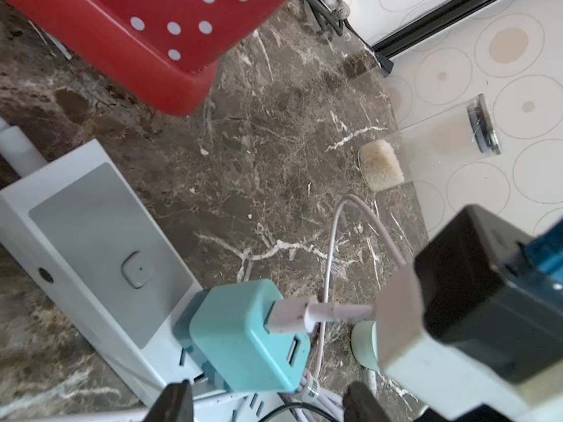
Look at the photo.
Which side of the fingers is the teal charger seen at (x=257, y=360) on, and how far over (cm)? 0.3 left
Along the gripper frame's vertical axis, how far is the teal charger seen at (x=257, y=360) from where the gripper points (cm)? 2.3 down
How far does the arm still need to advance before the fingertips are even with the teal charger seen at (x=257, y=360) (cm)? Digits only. 3.2
